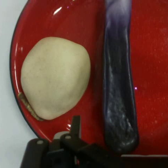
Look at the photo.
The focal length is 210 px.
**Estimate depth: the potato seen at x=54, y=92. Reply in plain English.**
Roughly 8.3 inches from the viewpoint.

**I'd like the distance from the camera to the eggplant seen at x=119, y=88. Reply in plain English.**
I'd estimate 8.5 inches.

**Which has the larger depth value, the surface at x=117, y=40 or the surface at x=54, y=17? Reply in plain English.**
The surface at x=54, y=17 is more distant.

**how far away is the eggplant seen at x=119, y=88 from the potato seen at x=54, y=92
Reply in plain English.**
approx 2.6 inches

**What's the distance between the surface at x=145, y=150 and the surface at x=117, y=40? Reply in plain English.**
About 4.9 inches apart.

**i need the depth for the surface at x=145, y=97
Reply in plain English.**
Roughly 9.6 inches from the viewpoint.

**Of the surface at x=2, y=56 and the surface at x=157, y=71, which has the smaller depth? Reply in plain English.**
The surface at x=157, y=71 is nearer the lens.

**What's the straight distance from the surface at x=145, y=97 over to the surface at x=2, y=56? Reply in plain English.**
Looks like 7.3 inches.

